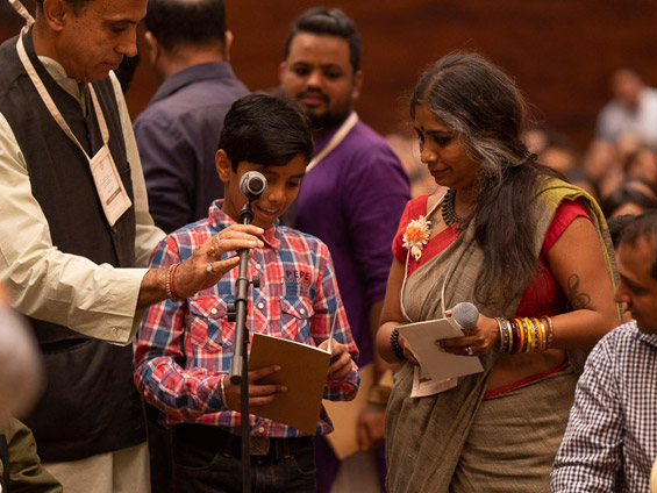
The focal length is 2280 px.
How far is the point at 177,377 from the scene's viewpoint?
527 centimetres

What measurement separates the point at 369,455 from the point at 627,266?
9.63 feet

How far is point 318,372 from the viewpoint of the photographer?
5098mm

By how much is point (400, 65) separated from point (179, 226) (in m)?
15.2

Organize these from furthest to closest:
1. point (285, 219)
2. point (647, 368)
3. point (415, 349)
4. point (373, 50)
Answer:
1. point (373, 50)
2. point (285, 219)
3. point (415, 349)
4. point (647, 368)

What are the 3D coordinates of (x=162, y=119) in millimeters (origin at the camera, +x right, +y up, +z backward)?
(-507, 388, -6960)

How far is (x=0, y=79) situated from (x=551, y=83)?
58.4 feet

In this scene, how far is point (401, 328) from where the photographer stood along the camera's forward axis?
5136 millimetres

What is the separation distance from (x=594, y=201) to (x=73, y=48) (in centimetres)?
131

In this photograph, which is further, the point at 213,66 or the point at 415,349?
the point at 213,66

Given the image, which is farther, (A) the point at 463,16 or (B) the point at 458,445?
(A) the point at 463,16

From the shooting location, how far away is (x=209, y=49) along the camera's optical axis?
7.49 metres

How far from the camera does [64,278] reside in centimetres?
510

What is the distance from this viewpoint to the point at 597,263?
520cm

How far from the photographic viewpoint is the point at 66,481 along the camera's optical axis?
5578 millimetres

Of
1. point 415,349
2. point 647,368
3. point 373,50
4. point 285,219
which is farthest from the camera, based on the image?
point 373,50

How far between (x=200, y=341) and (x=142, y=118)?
180 centimetres

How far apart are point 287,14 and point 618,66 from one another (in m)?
3.91

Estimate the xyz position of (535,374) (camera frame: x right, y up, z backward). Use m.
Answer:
(0.48, -0.30, -5.31)

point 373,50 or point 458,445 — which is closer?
point 458,445

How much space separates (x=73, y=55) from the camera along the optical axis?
5.57m

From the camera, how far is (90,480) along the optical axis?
5644mm

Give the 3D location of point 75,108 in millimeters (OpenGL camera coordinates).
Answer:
(-638, 347, -5742)
